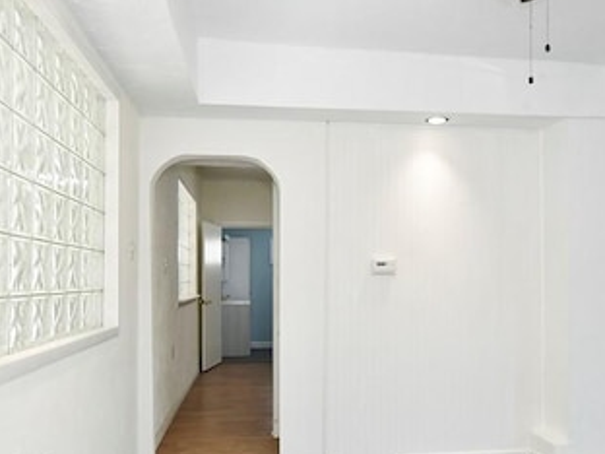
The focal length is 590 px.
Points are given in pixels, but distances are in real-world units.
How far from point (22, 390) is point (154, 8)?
1.46m

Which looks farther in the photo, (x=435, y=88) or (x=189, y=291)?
(x=189, y=291)

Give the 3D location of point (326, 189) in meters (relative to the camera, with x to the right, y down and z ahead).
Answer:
(0.17, -0.24, 3.89)

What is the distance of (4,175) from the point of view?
1.83 m

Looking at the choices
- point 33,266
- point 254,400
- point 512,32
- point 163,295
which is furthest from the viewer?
point 254,400

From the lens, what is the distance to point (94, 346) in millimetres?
2703

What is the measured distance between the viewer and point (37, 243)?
212 centimetres

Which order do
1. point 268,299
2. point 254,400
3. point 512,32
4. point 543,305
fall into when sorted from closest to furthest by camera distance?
point 512,32, point 543,305, point 254,400, point 268,299

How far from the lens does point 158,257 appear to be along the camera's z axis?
4.36 meters

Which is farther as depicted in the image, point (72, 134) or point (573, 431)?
point (573, 431)

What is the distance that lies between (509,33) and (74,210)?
8.04 feet

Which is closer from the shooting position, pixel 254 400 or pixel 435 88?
pixel 435 88

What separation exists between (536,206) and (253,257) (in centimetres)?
645

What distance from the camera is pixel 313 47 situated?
140 inches

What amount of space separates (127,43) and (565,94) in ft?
8.67

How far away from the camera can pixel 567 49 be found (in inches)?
137

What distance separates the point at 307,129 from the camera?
12.8 feet

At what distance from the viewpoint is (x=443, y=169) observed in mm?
3998

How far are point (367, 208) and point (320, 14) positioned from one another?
1.31 meters

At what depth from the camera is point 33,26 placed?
2.13 m

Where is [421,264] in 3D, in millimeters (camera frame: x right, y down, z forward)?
(809, 261, 3940)

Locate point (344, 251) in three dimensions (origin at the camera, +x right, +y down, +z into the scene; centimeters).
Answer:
(28, 17, 388)

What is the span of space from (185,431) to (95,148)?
2686 millimetres
